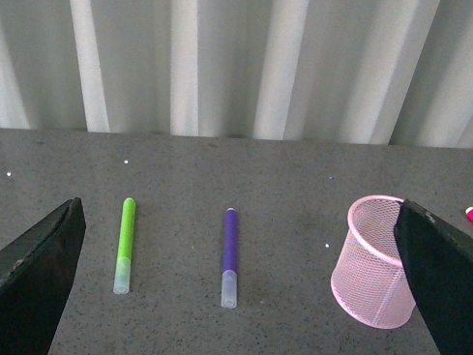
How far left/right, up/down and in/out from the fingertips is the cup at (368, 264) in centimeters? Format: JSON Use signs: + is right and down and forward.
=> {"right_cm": 14.1, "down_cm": 20.4, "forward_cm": 16.2}
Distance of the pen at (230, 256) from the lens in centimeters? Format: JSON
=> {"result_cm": 43.3}
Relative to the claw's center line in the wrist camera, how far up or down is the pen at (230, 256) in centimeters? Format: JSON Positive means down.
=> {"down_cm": 26.6}
